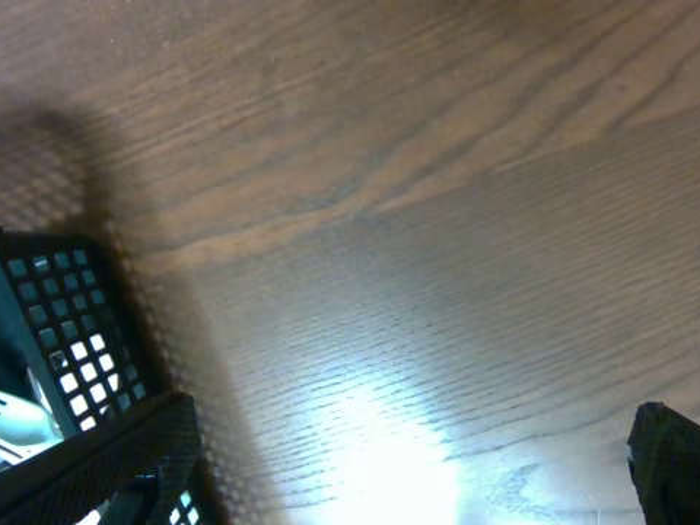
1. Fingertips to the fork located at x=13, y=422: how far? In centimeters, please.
31.3 cm away.
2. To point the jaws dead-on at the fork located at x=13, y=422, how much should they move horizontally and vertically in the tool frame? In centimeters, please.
In gripper coordinates, pointing the fingers straight at the fork located at x=13, y=422 calls for a shift of 24.1 cm to the left and 13.6 cm down.
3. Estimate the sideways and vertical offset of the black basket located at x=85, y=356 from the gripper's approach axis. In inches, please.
Move 6.7 in to the left and 3.0 in down.
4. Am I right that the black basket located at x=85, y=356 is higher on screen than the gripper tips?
Yes.
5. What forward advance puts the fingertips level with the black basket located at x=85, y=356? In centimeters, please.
Approx. 12.9 cm.
